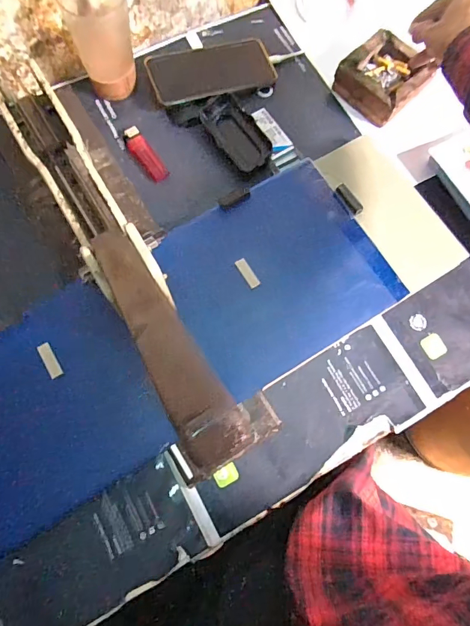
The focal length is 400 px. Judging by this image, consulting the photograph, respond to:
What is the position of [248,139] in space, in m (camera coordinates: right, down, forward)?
(0.018, -0.227, 0.524)

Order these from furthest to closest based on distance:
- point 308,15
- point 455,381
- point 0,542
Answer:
point 308,15 → point 455,381 → point 0,542

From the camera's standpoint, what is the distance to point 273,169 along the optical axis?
517 millimetres

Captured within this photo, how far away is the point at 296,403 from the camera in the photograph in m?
0.455

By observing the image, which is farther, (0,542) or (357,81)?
(357,81)

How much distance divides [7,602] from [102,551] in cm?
9.4

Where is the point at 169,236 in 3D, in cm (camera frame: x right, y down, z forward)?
(-7.7, -9.0, 47.3)

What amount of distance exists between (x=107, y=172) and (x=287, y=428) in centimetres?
36.9

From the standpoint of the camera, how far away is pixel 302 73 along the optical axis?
22.76 inches

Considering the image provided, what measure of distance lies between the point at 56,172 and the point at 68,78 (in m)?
0.226

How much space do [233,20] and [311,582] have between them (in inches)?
28.29

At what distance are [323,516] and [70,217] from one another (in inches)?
15.20

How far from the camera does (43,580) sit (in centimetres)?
39.5

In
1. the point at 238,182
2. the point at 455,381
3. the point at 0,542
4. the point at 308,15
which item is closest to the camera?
the point at 0,542

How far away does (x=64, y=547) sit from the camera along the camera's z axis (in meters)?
0.406

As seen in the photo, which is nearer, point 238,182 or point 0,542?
point 0,542

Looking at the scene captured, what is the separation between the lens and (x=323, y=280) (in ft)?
1.561

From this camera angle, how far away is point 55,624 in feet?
1.257

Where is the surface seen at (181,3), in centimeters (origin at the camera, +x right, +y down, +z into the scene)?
(-7.5, -43.5, 56.3)

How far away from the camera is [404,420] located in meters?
0.456

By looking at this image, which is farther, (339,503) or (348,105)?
(348,105)

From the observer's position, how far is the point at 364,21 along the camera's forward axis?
60.9 cm

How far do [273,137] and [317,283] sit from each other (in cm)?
20.7
